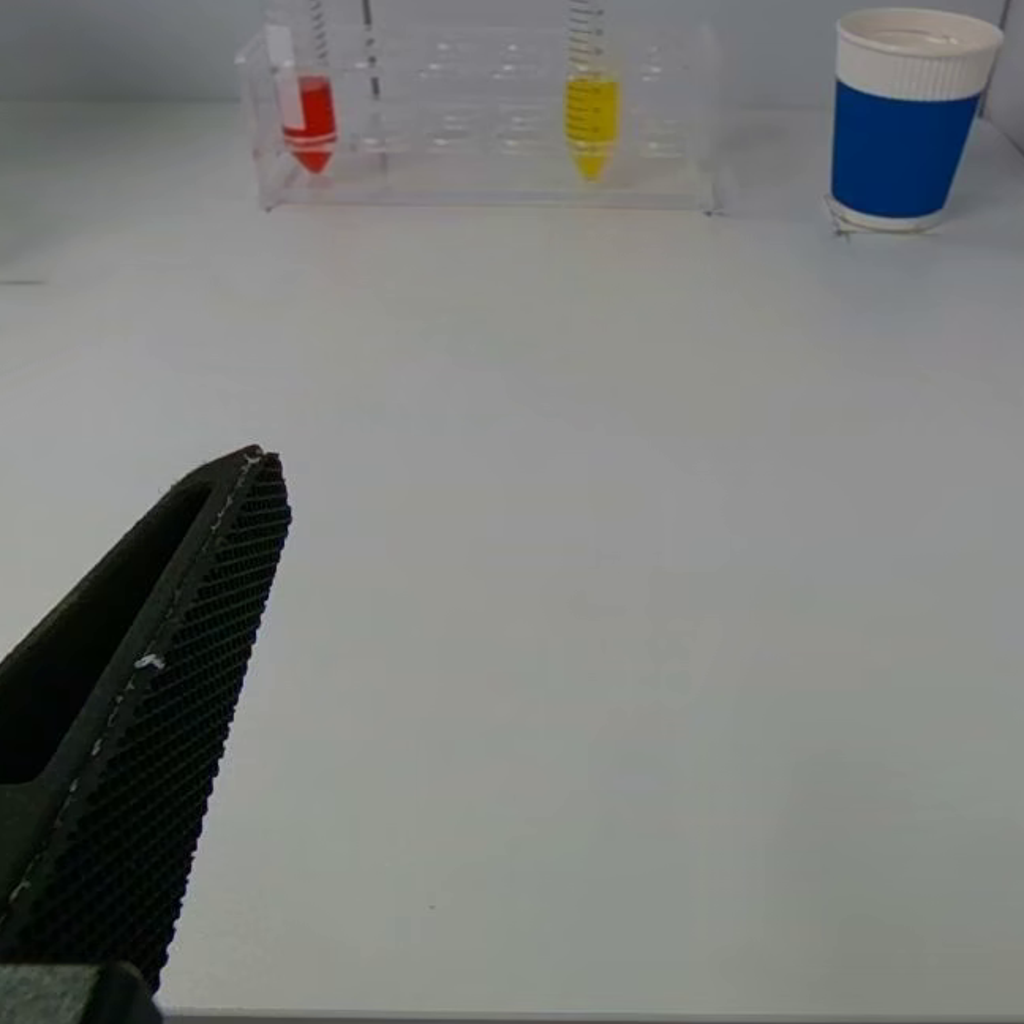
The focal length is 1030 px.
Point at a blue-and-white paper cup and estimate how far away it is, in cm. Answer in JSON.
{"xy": [914, 62], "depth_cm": 46.1}
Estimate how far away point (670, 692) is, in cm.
28.3
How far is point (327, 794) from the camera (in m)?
0.256
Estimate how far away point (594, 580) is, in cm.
31.8
